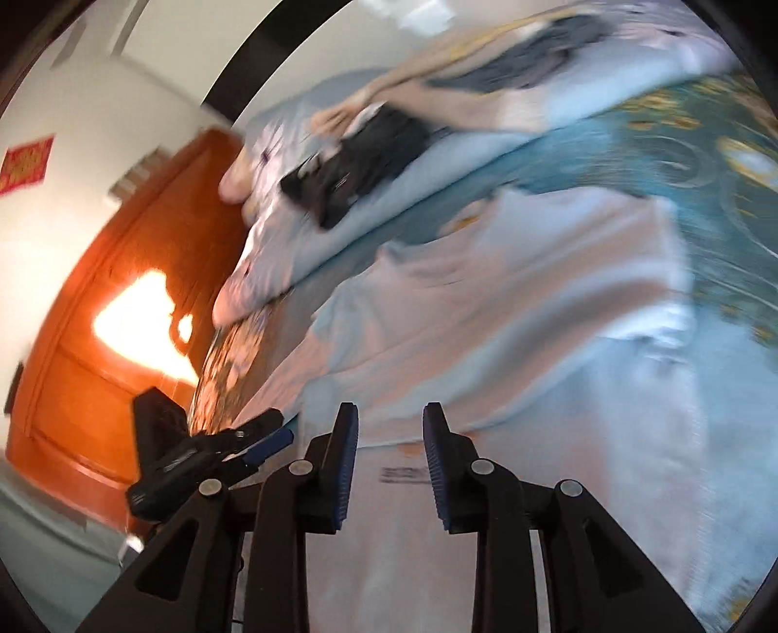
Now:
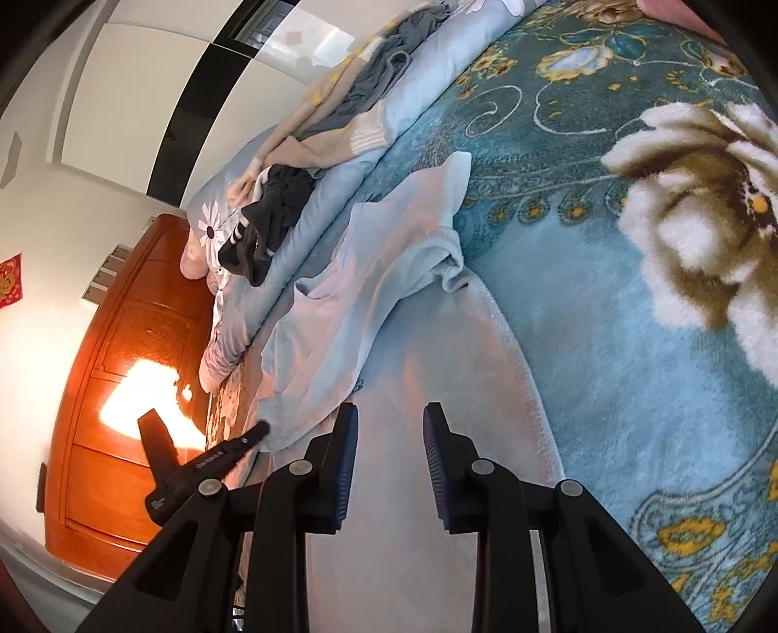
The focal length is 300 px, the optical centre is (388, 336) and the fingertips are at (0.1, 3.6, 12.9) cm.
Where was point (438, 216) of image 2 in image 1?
[666, 275]
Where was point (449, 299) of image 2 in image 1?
[649, 366]
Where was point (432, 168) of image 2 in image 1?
[620, 195]
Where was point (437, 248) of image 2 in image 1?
[659, 309]
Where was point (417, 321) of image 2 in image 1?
[601, 374]
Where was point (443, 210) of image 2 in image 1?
[669, 268]
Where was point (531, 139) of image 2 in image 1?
[724, 225]
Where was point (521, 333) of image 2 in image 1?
[713, 434]
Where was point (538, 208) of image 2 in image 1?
[735, 309]
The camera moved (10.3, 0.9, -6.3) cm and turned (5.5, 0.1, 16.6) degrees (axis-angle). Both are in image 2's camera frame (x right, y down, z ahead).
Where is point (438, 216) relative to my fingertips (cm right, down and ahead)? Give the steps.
Same point in image 1: (666, 275)
Lens distortion: too large to triangulate
Depth ≈ 18.3 cm
Right of the camera ≈ 3.3 cm
Down from the camera ≈ -7.8 cm
Offset = (right, down, depth) - fingertips = (3.3, -7.8, 18.3) - (0.1, 3.6, 12.9) = (3.2, -11.4, 5.4) cm
Between the fingers? no
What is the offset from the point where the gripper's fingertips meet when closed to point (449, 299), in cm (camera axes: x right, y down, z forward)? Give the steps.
Same point in image 1: (649, 366)
Lens distortion: too large to triangulate
Depth ≈ 17.7 cm
Right of the camera = (x - centre x) × depth / focal length = (449 - 388) × 17.7 / 300 = 3.6 cm
Down from the camera = (y - centre y) × depth / focal length = (299 - 336) × 17.7 / 300 = -2.2 cm
Offset = (right, down, depth) - fingertips = (3.6, -2.2, 17.7) - (0.1, 3.6, 12.9) = (3.5, -5.8, 4.8) cm
Between the fingers? no
